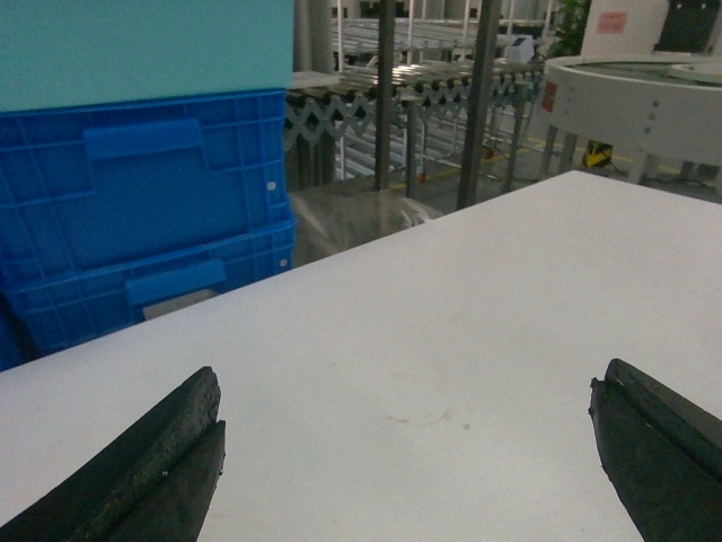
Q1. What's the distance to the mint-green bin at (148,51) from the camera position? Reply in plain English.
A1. In this image, the depth of the mint-green bin at (148,51) is roughly 0.406 meters.

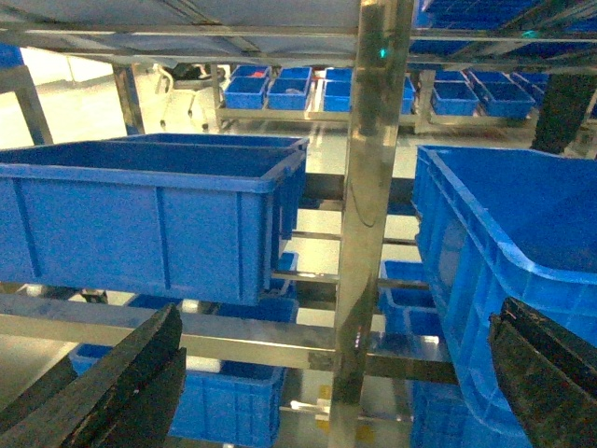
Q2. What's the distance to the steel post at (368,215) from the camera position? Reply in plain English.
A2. In this image, the depth of the steel post at (368,215) is roughly 0.349 meters.

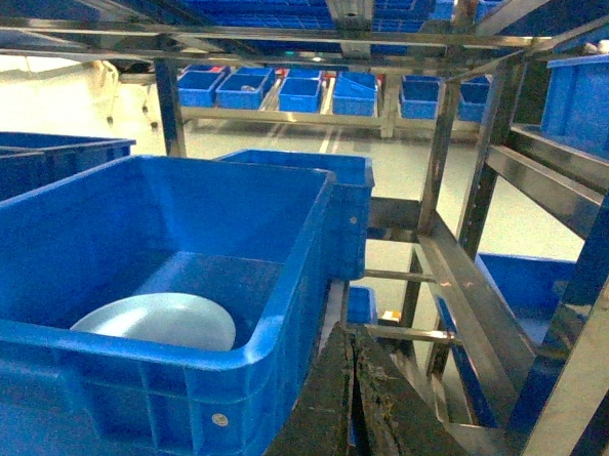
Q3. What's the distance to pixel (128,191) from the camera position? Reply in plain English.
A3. In this image, the depth of pixel (128,191) is roughly 0.647 meters.

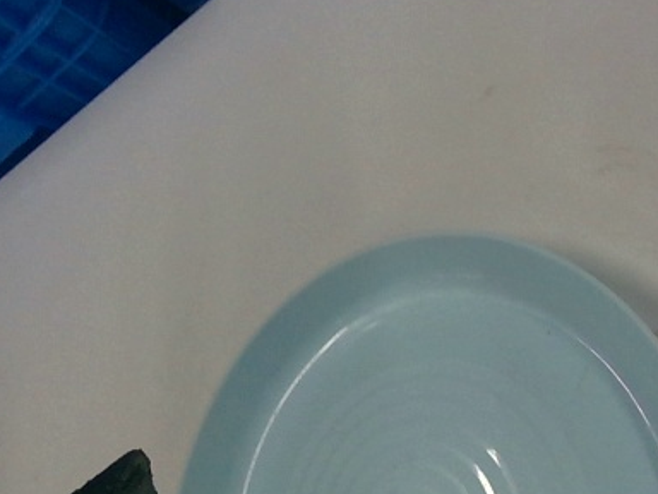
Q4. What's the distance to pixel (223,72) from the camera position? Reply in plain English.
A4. In this image, the depth of pixel (223,72) is roughly 0.381 meters.

